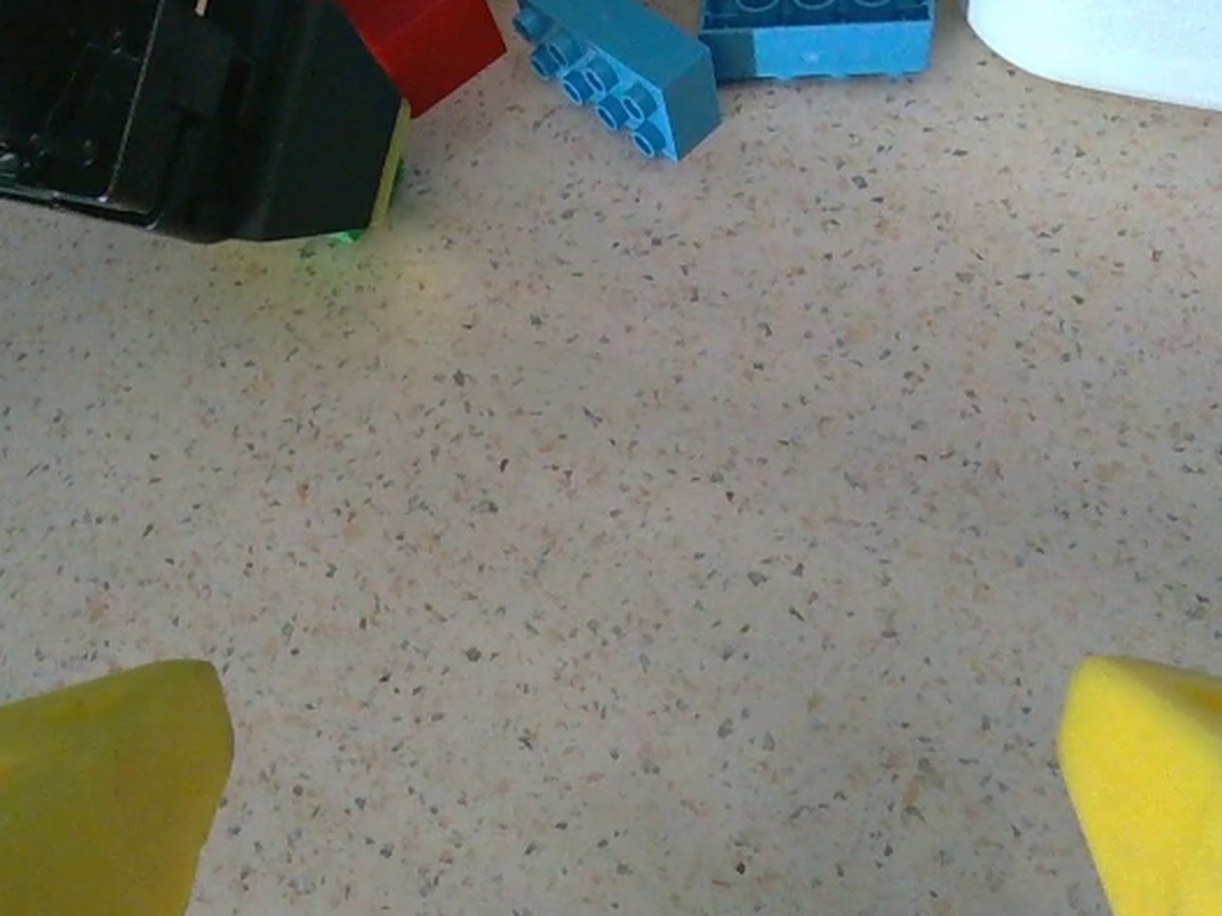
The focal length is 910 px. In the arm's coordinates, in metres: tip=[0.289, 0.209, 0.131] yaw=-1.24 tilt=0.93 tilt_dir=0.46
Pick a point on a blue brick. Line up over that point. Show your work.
Blue brick: at (620, 59)
Spot straight below the gripper: (739, 765)
Gap right in the image ≈ -0.018 m
Gap up in the image ≈ 0.175 m
Image right, in the arm's axes = (cos(yaw), sin(yaw)) = (cos(-1.24), sin(-1.24)) = (0.325, -0.946)
Image up, in the arm's axes = (-sin(yaw), cos(yaw)) = (0.946, 0.325)
Move = gap right × image right + gap up × image up = -0.018 × (0.325, -0.946) + 0.175 × (0.946, 0.325) = (0.160, 0.074) m
New position = tip + move = (0.289, 0.209) + (0.160, 0.074) = (0.449, 0.283) m
Length of the move = √(0.160² + 0.074²) = 0.176 m
Lined up to begin with (within 0.02 m)? 0.176 ≥ 0.02, so no
